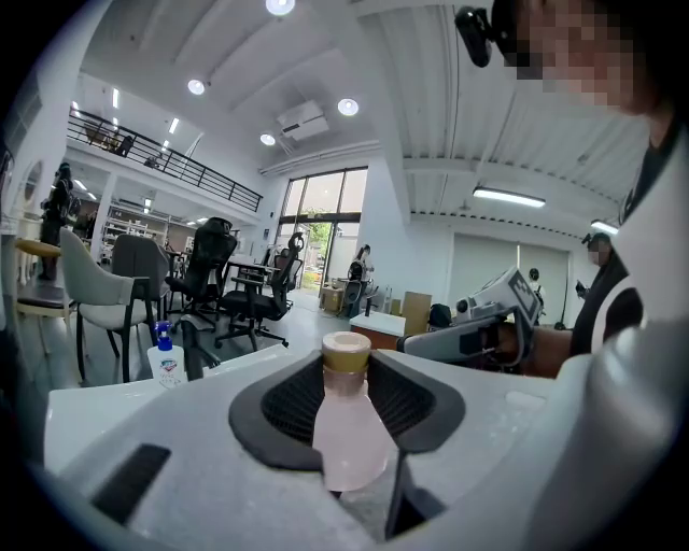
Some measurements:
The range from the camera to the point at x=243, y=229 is 651.3cm.
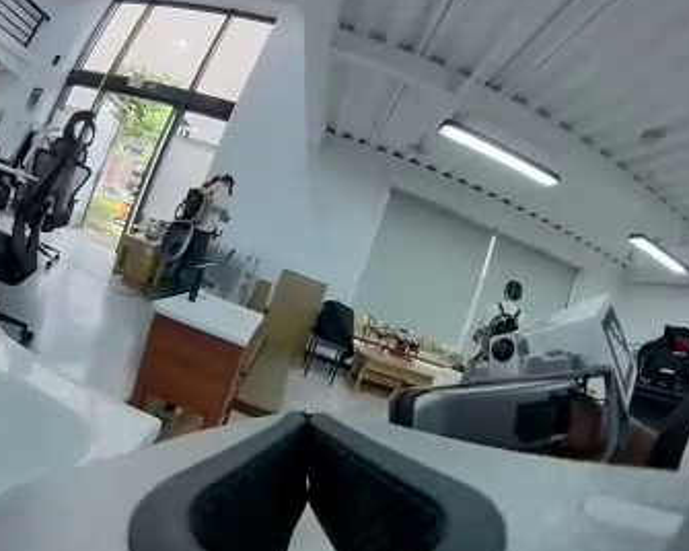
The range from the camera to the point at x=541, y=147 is 226.3cm.
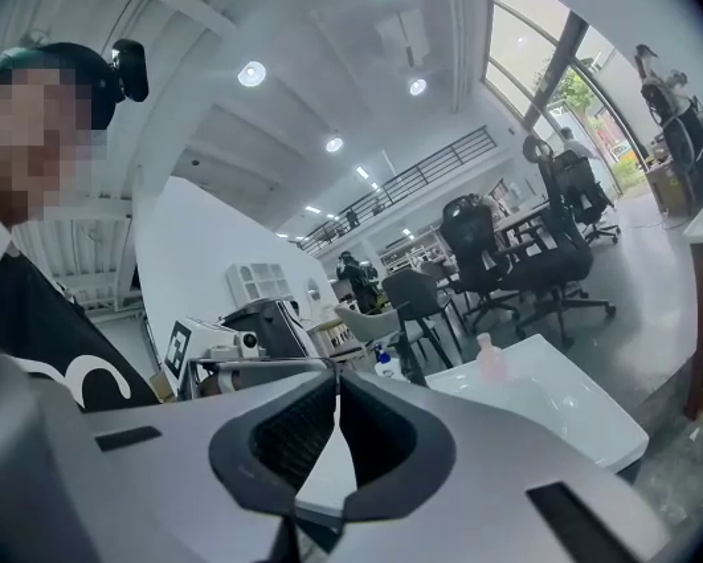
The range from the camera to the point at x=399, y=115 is 519.6cm.
